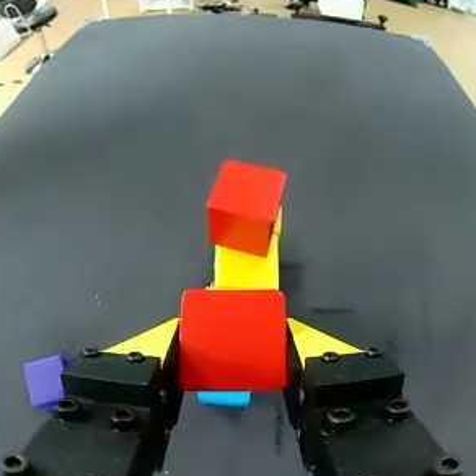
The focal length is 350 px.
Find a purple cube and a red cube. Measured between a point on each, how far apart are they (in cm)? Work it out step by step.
Purple cube: at (44, 372), depth: about 16.9 cm
Red cube: at (243, 202), depth: about 14.8 cm
Gap in the image plane: about 16.4 cm
Depth gap = 16.9 - 14.8 = 2.1 cm
Distance = sqrt(gap in the image plane^2 + depth gap^2) = sqrt(16.4^2 + 2.1^2) = 16.5 cm
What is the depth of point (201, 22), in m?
0.550
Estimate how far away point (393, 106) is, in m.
0.403
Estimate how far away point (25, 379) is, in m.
0.189
